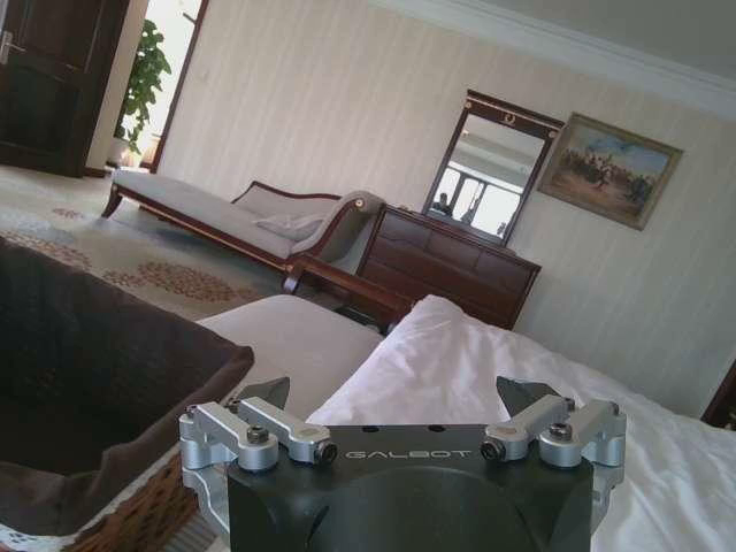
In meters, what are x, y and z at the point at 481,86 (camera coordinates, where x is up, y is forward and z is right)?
(1.460, 3.374, 0.832)

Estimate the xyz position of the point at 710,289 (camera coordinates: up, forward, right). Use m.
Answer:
(-0.051, 3.204, 2.425)

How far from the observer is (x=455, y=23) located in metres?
3.35

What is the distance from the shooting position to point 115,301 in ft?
1.90

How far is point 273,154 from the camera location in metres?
3.73

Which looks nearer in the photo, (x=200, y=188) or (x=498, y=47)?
(x=498, y=47)

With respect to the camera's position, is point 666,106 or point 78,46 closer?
point 666,106

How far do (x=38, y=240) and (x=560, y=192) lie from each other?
3.32 m

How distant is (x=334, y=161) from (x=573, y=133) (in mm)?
1807

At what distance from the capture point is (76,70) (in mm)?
3725

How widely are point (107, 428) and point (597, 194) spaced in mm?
3456

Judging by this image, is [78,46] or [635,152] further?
[78,46]

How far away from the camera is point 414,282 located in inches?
123.94

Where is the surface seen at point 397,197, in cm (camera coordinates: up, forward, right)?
(66.9, 358.1, 21.6)

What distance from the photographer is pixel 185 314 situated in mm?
2243

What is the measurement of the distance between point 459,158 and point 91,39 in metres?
3.19

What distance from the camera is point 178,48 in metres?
4.34

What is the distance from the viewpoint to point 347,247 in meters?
3.48

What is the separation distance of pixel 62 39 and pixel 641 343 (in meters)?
5.02

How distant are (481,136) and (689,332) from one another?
2.08 metres

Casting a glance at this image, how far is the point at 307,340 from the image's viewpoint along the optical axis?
1.30 metres
